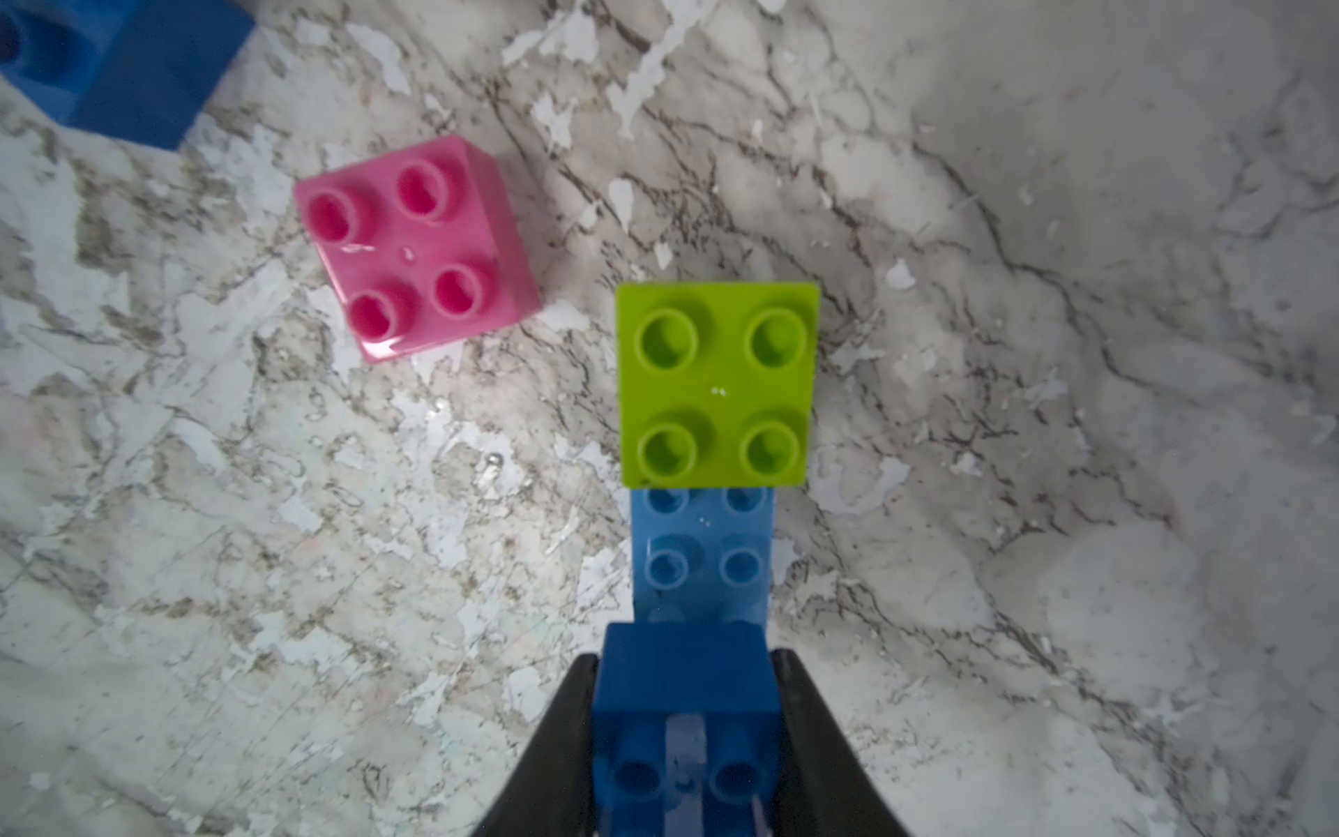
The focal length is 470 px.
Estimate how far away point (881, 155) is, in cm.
10.1
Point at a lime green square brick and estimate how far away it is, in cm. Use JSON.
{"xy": [718, 347], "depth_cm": 7.1}
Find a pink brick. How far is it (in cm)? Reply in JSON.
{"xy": [406, 219], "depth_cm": 8.4}
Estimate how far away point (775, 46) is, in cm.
9.5
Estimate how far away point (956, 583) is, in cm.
13.1
